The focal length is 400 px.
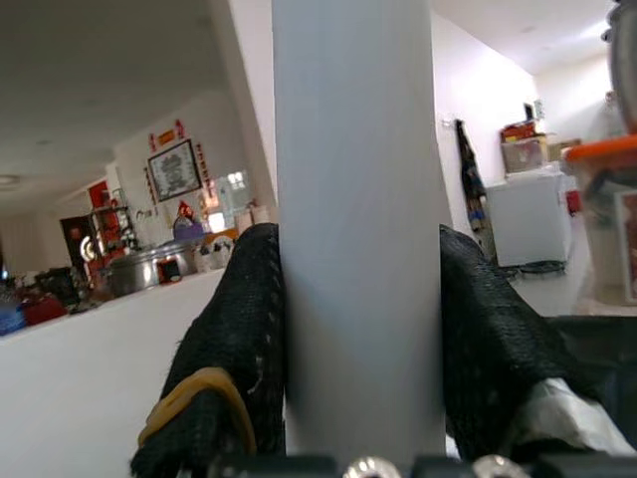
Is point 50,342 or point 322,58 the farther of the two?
point 50,342

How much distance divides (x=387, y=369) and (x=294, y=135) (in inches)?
1.70

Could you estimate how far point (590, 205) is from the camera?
680 mm

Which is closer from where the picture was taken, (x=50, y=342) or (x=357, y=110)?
(x=357, y=110)

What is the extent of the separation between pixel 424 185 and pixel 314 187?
0.019 m

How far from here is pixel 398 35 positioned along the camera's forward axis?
67 mm

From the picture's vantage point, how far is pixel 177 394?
2.37 inches

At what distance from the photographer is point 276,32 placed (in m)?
0.072

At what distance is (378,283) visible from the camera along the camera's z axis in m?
0.067

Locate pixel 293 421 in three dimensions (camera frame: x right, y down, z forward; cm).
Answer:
(-0.5, 3.5, 7.4)

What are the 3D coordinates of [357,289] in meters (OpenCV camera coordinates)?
(0.006, 0.009, 0.067)

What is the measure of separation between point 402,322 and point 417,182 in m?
0.024

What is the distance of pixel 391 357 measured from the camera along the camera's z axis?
0.068m

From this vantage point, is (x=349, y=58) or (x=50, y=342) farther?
(x=50, y=342)

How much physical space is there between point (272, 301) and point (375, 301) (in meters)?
0.017

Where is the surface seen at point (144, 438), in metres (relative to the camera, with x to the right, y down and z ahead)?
(-0.026, 0.030, 0.059)

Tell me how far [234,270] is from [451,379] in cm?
4.2

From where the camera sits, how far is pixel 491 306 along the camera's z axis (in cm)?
6.2

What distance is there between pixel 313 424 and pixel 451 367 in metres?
0.026

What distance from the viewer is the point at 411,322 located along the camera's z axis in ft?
0.224

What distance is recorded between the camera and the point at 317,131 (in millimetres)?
68
